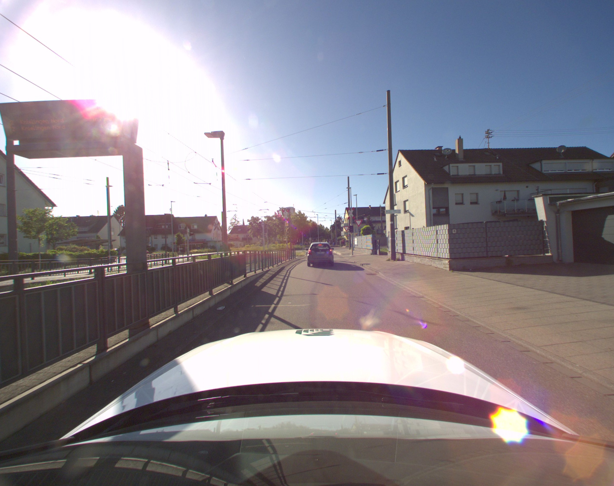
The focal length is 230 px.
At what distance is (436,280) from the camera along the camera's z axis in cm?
789

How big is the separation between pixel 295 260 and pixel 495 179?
67.8 feet

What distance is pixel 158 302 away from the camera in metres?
3.71

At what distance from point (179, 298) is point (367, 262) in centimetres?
1226

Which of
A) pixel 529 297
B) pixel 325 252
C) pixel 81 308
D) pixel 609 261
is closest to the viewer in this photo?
pixel 81 308

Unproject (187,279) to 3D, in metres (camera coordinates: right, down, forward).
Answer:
(-2.44, 0.75, 4.55)

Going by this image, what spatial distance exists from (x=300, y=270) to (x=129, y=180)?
31.6 feet

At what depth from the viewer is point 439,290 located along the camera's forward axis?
6.64 meters

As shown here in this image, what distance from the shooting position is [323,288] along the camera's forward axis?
7.53 metres

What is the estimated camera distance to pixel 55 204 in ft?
84.7

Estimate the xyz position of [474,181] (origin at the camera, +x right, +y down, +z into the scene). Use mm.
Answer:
(15258, -5531, 21532)

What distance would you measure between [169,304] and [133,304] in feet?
2.74

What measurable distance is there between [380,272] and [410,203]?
1710 cm

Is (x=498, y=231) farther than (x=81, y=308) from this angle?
Yes

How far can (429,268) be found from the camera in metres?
10.3

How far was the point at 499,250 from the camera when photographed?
9.66 meters

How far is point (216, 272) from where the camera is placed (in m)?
5.85

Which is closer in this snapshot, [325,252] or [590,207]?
[590,207]

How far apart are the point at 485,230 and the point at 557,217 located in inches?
123

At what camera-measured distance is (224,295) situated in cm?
599

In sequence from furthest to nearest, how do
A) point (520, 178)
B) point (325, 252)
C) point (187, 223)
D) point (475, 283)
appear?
point (187, 223), point (520, 178), point (325, 252), point (475, 283)

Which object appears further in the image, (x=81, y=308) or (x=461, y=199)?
(x=461, y=199)

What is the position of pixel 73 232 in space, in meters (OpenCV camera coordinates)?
(-60.25, -2.36, 58.30)
